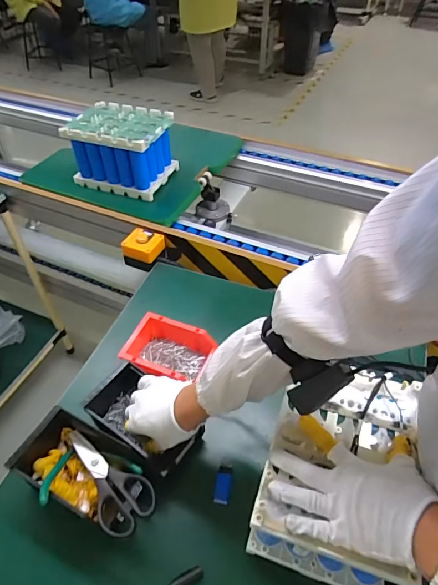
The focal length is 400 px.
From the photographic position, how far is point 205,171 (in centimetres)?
123.9

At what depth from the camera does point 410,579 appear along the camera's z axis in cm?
39.9

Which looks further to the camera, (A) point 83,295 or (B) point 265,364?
(A) point 83,295

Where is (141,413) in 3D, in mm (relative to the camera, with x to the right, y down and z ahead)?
(-114, 176, 582)

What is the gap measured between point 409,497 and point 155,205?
923 millimetres

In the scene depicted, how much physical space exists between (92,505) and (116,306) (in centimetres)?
92.8

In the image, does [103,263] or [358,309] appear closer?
[358,309]

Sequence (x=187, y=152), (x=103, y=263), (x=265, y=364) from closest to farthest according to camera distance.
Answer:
(x=265, y=364)
(x=187, y=152)
(x=103, y=263)

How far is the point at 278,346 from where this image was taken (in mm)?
447

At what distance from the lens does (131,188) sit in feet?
3.659

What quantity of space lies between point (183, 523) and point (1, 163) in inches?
98.61

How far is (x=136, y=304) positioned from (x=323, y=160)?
2.718ft

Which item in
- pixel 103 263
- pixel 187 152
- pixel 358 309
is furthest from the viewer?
pixel 103 263

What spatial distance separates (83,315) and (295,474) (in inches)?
60.41

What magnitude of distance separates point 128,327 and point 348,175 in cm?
85.6

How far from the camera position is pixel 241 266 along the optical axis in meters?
0.955

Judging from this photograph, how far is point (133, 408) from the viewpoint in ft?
2.017

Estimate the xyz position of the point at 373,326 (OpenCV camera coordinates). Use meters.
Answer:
(0.142, 0.031, 0.365)

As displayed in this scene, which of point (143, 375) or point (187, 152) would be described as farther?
point (187, 152)

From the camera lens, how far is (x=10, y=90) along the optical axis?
6.353 feet

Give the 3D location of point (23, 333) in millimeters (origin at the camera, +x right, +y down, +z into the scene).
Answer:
(-818, 170, 1662)

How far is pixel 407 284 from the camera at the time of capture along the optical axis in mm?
321

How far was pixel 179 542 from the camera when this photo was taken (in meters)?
0.552
